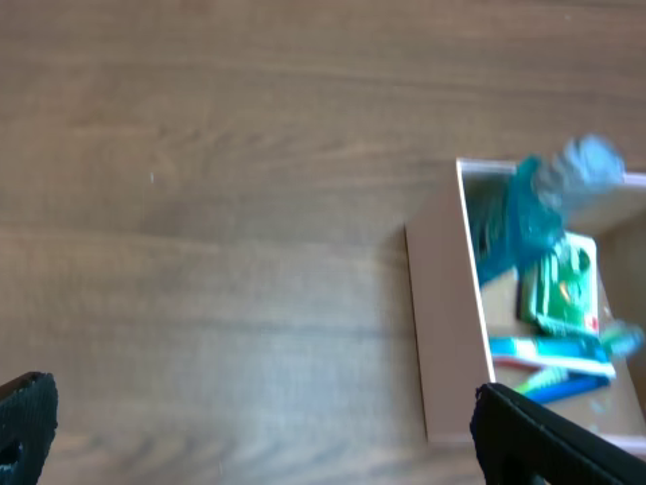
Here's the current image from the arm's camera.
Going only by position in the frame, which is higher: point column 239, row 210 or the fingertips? point column 239, row 210
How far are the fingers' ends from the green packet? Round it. 0.36 metres
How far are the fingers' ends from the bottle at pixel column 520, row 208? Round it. 0.24 metres
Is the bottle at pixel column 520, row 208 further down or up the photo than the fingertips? up
